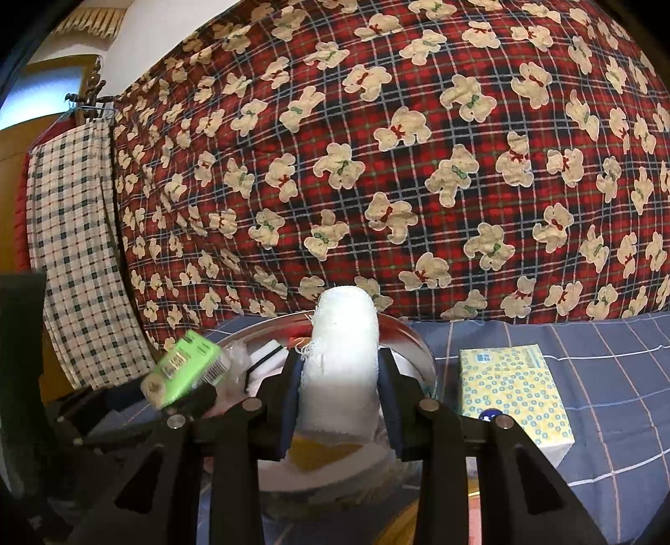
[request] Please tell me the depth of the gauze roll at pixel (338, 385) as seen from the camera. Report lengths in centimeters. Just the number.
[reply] 10.1
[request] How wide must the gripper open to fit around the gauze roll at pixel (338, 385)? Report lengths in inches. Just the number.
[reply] 1.3
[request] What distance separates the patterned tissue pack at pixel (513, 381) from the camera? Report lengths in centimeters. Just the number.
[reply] 17.0
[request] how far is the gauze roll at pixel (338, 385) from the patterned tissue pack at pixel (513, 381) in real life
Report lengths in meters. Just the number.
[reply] 0.167
